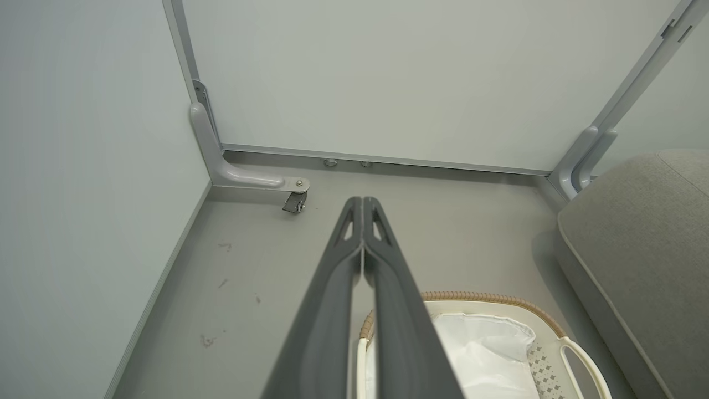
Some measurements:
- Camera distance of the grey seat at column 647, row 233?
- 0.401 meters.
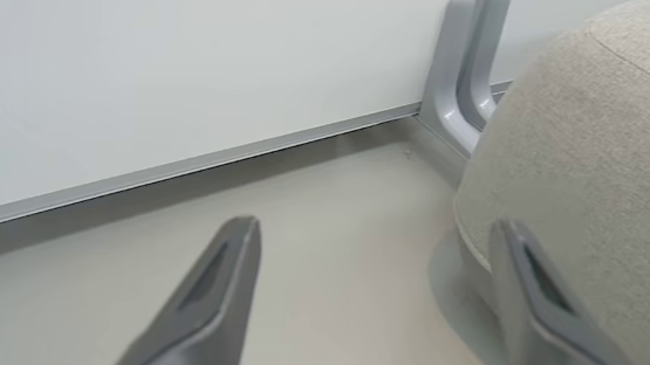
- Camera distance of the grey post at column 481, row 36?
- 0.757 meters.
